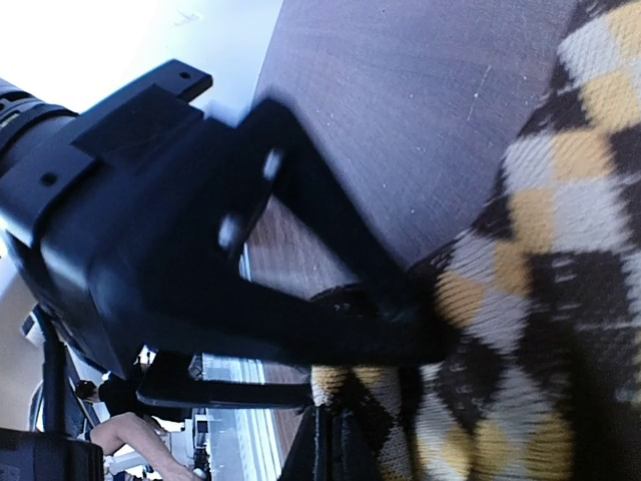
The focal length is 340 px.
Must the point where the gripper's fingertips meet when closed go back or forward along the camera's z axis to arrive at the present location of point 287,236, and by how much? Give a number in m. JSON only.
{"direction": "forward", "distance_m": 0.128}

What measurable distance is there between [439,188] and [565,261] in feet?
0.145

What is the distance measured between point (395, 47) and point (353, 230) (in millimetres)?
82

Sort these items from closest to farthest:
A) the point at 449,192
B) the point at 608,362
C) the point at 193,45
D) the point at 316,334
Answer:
the point at 608,362 < the point at 316,334 < the point at 449,192 < the point at 193,45

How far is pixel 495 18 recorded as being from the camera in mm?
69

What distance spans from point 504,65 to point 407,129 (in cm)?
4.3

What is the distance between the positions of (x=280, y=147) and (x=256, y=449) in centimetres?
26.1

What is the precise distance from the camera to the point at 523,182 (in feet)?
0.203

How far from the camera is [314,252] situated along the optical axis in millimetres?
174

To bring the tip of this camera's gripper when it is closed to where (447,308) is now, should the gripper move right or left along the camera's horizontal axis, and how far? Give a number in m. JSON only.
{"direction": "right", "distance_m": 0.028}

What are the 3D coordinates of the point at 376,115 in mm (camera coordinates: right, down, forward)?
(20, -49, 128)

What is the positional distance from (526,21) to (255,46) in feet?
1.872

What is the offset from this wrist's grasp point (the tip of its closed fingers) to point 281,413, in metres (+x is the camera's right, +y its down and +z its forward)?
(-0.029, 0.056, 0.103)

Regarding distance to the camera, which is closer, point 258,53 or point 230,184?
point 230,184

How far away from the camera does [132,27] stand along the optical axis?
1.438ft

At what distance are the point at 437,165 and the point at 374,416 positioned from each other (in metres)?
0.071

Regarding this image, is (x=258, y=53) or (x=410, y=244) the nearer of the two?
(x=410, y=244)

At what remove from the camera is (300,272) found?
191 millimetres

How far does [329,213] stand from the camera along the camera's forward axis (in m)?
0.082

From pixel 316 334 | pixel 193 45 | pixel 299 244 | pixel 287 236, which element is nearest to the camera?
pixel 316 334

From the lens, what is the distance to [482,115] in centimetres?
7.4

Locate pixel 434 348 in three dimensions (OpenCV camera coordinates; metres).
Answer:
(0.027, 0.027, 0.078)

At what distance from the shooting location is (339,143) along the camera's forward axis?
0.528ft

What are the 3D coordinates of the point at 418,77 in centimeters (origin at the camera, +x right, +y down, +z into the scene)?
(3.0, -5.3, 10.0)

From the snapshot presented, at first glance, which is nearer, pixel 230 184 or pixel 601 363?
pixel 601 363

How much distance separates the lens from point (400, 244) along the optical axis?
0.106 metres

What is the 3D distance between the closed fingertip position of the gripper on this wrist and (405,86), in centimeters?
11.1
